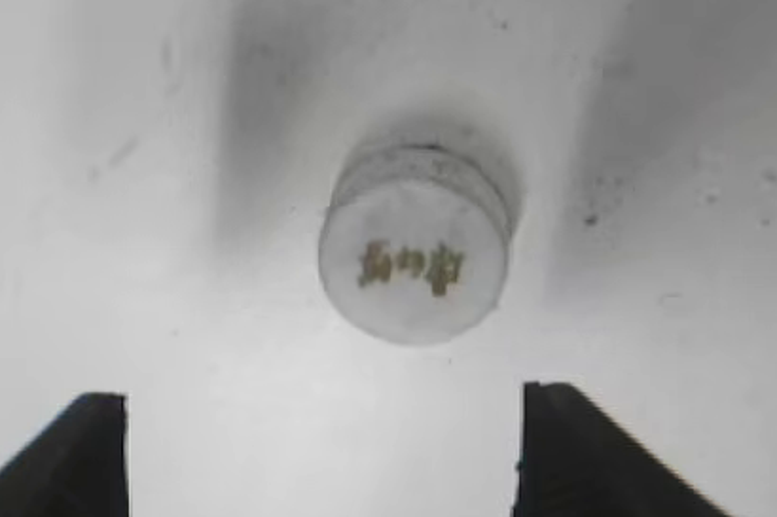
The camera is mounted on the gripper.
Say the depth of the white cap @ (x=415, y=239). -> approx. 13.3 cm
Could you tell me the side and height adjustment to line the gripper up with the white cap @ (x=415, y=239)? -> 1.3 cm to the right; 2.1 cm up
